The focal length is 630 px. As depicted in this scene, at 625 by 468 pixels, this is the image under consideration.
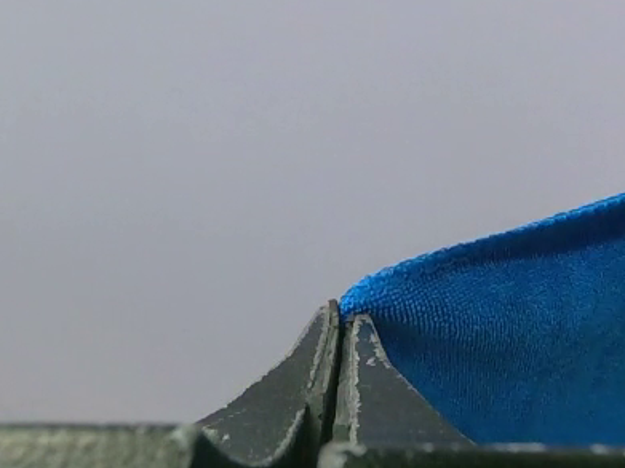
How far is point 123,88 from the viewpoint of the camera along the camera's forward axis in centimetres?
59.6

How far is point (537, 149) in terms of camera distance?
76.7 cm

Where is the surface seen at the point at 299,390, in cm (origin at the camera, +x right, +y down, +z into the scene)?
(-0.2, 2.3, 9.4)

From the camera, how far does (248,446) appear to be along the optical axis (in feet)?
0.235

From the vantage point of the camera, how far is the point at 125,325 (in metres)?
0.667

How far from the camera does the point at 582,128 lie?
30.75 inches

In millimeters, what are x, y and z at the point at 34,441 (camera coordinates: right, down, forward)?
(-15, 11, 35)

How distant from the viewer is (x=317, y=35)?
2.093 feet

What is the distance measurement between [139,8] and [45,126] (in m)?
0.136

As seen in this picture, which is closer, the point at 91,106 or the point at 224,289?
the point at 91,106

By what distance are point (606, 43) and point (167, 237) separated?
57.9cm

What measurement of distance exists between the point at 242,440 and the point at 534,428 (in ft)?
0.459

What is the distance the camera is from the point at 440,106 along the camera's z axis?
0.704 m

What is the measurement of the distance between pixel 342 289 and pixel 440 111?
9.29 inches

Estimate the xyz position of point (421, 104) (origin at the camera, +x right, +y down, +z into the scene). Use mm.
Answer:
(122, -145, 696)

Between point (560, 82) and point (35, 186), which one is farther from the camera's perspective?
point (560, 82)

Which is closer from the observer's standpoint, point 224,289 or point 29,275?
point 29,275

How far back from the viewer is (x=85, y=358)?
665mm

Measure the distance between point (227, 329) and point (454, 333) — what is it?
57.4 centimetres

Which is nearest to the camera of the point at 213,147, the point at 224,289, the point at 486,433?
the point at 486,433

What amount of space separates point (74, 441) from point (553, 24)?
0.794 metres

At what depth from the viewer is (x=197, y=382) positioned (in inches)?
28.25

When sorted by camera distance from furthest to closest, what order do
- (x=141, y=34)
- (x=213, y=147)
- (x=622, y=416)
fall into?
(x=213, y=147), (x=141, y=34), (x=622, y=416)
